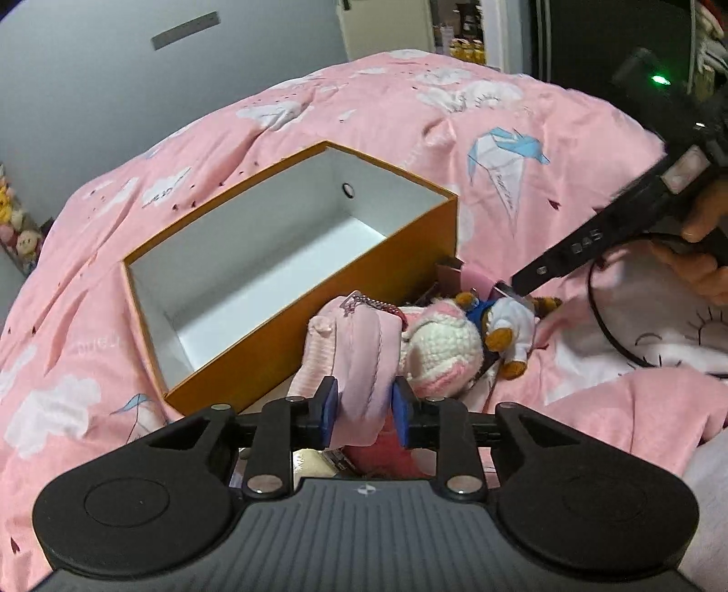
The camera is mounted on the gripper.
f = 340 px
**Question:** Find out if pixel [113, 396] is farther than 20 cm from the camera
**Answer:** Yes.

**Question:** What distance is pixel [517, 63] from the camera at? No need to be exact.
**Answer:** 165 cm.

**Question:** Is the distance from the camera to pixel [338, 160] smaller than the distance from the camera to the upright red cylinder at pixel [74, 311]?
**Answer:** I can't spot any upright red cylinder.

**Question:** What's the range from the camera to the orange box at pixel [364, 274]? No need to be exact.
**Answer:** 27 cm.

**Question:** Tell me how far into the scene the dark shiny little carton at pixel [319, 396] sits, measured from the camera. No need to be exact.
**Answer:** I'd need a view that shows the dark shiny little carton, and this one doesn't.

